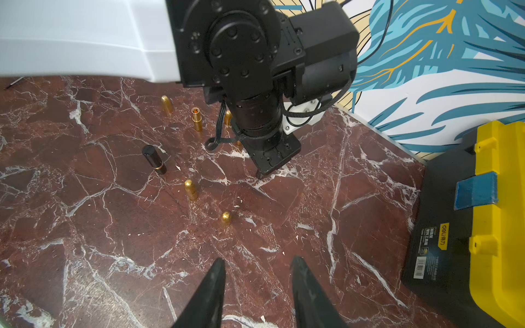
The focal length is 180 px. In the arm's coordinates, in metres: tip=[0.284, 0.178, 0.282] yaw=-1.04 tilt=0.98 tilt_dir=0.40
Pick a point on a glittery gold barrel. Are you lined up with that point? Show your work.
Glittery gold barrel: pixel (195, 112)
Spot straight below the gripper: (228, 269)
Offset right in the image: about -0.095 m
Offset up in the image: about 0.270 m
Image right, in the arm's axes = (cos(yaw), sin(yaw)) = (cos(-1.04), sin(-1.04)) = (0.506, -0.862)
Image up, in the arm's axes = (-sin(yaw), cos(yaw)) = (0.862, 0.506)
Move = offset right * image right + offset up * image up = -0.095 * (0.506, -0.862) + 0.270 * (0.862, 0.506) = (0.185, 0.219) m
New position = tip + move = (0.284, 0.178) + (0.185, 0.219) = (0.469, 0.397) m
Distance to move = sqrt(0.185^2 + 0.219^2) = 0.287 m
Lined up (within 0.02 m)? 0.287 >= 0.02, so no
